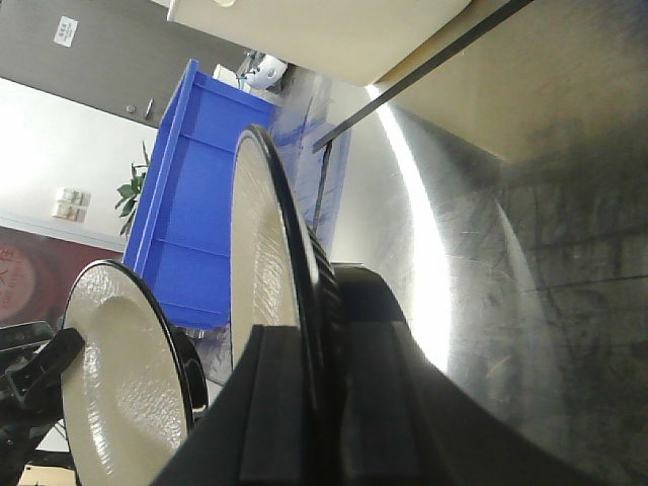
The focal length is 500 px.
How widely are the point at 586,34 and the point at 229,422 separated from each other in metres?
0.33

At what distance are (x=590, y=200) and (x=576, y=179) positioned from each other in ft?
0.06

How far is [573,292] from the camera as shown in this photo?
0.894 ft

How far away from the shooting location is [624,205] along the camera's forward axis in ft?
0.87

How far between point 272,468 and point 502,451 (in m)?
0.03

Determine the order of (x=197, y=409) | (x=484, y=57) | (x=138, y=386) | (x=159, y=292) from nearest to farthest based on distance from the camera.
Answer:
(x=197, y=409) < (x=138, y=386) < (x=484, y=57) < (x=159, y=292)

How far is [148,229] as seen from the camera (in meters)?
0.80

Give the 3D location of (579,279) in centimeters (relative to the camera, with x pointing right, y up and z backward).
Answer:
(13.8, -2.8, -27.2)

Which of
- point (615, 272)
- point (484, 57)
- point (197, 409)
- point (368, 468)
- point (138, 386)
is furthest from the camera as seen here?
point (484, 57)

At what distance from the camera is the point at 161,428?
0.31 m

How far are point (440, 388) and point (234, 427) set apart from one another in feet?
0.12

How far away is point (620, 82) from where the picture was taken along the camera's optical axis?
11.25 inches

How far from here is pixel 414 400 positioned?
0.09 meters

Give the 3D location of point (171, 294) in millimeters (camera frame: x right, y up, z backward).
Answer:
(-246, -108, -814)

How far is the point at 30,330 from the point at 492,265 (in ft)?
1.15

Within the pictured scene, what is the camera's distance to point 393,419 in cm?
8.4

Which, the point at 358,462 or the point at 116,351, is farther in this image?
the point at 116,351

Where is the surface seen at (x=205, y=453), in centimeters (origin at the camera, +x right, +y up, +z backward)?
(-1.8, -3.3, -7.5)

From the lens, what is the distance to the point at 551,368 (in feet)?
0.88

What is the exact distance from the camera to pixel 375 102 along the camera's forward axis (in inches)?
22.42

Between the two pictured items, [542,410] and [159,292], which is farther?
[159,292]

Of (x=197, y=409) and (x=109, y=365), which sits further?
(x=109, y=365)
